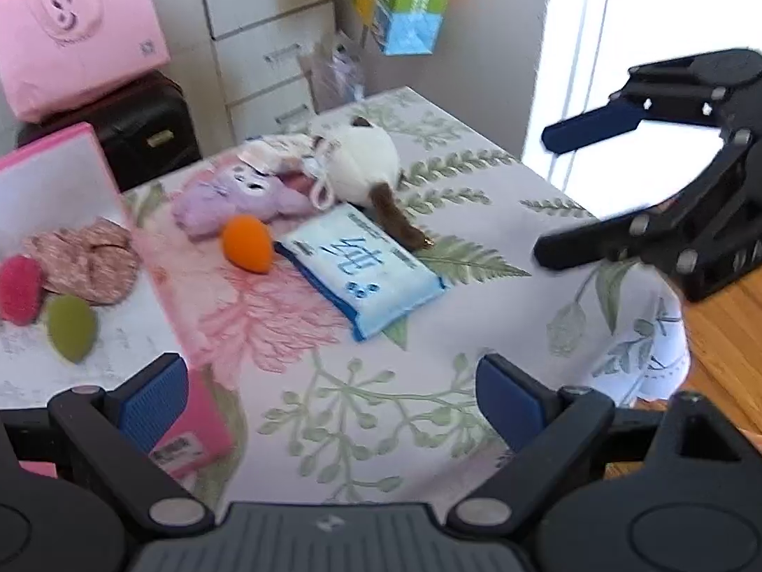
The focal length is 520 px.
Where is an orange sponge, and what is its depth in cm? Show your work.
Location: (246, 242)
Edge pixels: (239, 215), (254, 274)
Size in the image = sqrt((254 - 239)**2 + (274 - 215)**2) = 61 px
Actual size ~ 5.0 cm
Distance = focal length * actual size / size in the image = 520 * 5.0 / 61 = 42.6 cm
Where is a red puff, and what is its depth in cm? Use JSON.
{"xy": [19, 289], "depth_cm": 38.7}
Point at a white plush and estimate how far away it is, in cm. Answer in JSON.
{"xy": [363, 158], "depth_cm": 43.9}
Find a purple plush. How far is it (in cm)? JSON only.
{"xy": [245, 196], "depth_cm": 45.2}
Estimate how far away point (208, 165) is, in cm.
54.4
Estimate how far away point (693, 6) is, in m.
0.821
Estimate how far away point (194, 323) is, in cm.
40.2
